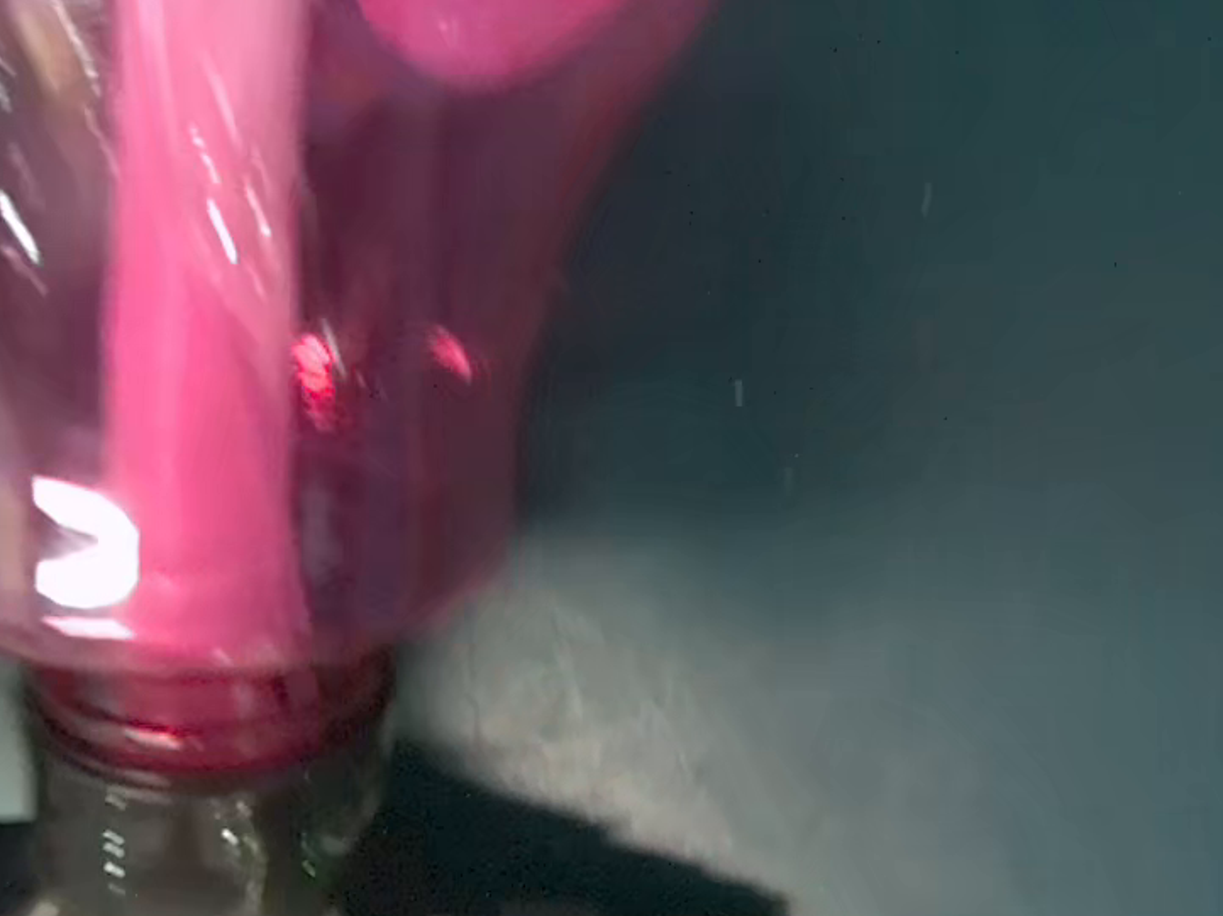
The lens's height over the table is 20 centimeters.
